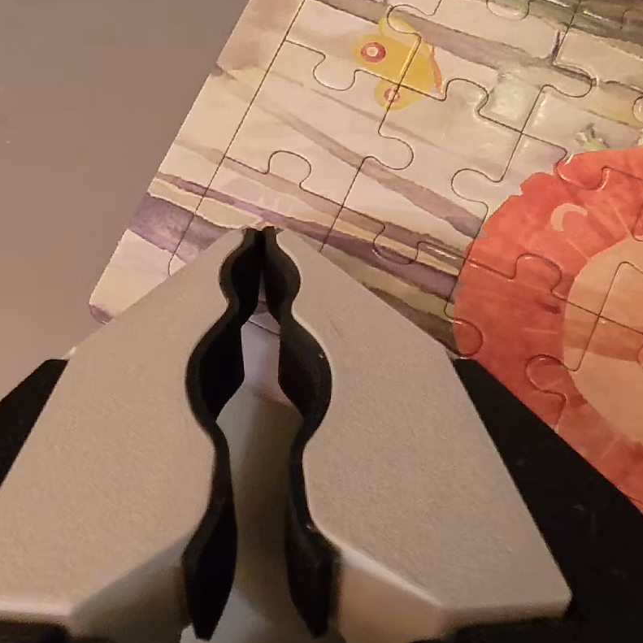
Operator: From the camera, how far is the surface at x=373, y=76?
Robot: The surface at x=373, y=76 sits about 162 millimeters away.
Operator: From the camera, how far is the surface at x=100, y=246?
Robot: The surface at x=100, y=246 sits about 154 millimeters away.
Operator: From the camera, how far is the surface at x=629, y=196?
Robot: The surface at x=629, y=196 sits about 157 millimeters away.
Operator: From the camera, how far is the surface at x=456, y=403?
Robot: The surface at x=456, y=403 sits about 92 millimeters away.
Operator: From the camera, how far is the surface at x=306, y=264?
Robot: The surface at x=306, y=264 sits about 119 millimeters away.
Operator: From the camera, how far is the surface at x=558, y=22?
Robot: The surface at x=558, y=22 sits about 165 millimeters away.
